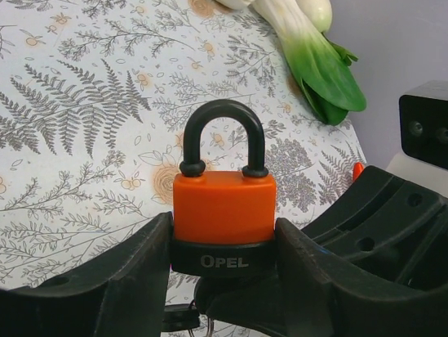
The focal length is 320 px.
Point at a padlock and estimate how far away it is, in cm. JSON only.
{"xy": [223, 208], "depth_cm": 12.7}
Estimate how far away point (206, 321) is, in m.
0.316
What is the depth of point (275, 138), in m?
0.443
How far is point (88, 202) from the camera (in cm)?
28.7
